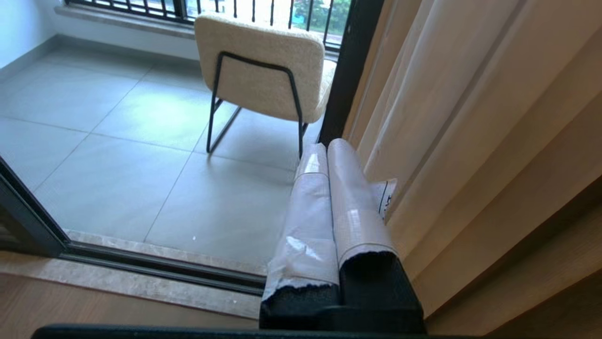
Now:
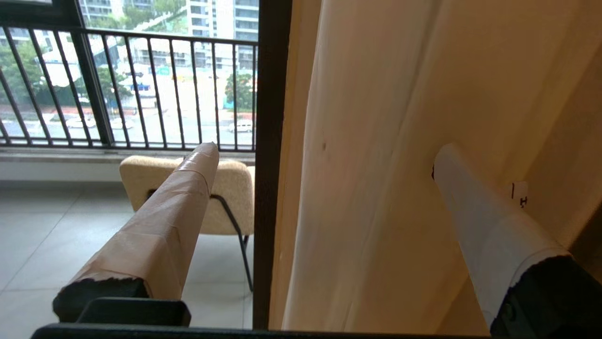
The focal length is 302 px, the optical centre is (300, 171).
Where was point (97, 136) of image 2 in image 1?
[171, 8]
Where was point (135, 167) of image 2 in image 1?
[210, 23]
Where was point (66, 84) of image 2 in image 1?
out of view
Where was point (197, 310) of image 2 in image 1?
[249, 184]
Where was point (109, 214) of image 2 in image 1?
[178, 87]
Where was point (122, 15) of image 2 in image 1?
out of view
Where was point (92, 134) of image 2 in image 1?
[167, 5]
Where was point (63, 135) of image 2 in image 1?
[141, 3]
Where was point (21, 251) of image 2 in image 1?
[104, 105]
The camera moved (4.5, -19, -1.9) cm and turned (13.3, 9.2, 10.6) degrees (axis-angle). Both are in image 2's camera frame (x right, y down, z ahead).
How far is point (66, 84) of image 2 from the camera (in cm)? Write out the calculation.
In image 1: out of view, so can't triangulate
Depth ≈ 180.8 cm
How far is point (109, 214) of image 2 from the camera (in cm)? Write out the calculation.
In image 1: (178, 87)
Lens distortion: small
With the camera's turn undone = (178, 87) rotated by (-13.3, -9.2, -10.6) degrees = (114, 184)
Parallax in y = 184 - 214 = -30 px
Pixels from centre = 184 - 171 = 13 px
Depth = (focal length · move down - pixels from centre · move ahead) / parallax = (302 · (-19) - 13 · (-1.9)) / (-30) = (-5738 - (-24.7)) / (-30) = -5713.3 / (-30) = 190.4 cm
